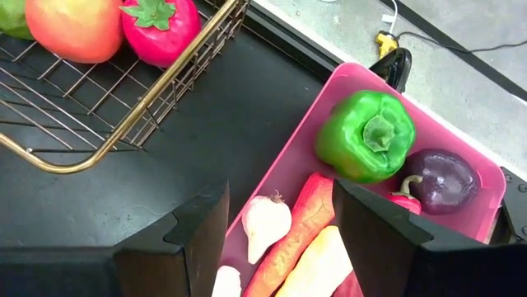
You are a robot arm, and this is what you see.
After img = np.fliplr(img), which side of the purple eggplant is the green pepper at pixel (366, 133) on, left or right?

Right

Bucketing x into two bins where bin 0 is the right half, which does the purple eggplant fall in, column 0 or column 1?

Column 0

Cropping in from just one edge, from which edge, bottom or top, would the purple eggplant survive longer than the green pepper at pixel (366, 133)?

Top

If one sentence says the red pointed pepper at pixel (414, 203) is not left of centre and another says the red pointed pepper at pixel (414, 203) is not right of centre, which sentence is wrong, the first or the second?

The second

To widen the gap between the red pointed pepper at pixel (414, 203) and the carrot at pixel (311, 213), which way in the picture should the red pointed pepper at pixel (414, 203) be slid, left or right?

Right

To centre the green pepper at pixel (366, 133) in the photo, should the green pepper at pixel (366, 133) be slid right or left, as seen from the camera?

Left

